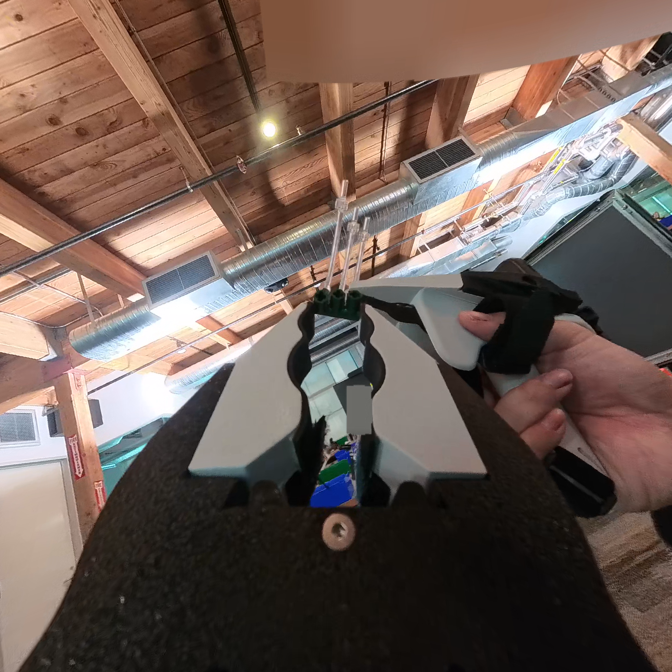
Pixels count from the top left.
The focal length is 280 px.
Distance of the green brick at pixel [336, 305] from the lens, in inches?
I'd say 5.6 in.
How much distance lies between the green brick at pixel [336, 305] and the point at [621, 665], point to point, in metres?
Roughly 0.126 m in a straight line.
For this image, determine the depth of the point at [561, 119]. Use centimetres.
Its depth is about 295.0 cm.
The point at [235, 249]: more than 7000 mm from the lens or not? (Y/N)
N
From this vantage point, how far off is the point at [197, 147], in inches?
Roughly 90.3 in from the viewpoint.
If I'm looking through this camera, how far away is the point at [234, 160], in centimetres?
That's 254.5 cm.
